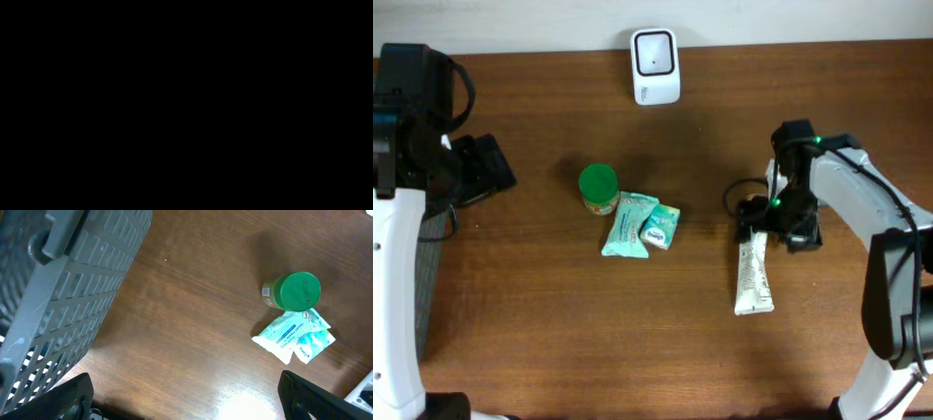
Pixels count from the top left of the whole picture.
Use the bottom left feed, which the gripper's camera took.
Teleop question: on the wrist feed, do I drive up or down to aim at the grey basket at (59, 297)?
up
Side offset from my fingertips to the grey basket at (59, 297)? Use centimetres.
11.3 left
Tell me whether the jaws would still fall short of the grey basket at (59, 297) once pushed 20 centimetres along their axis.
No
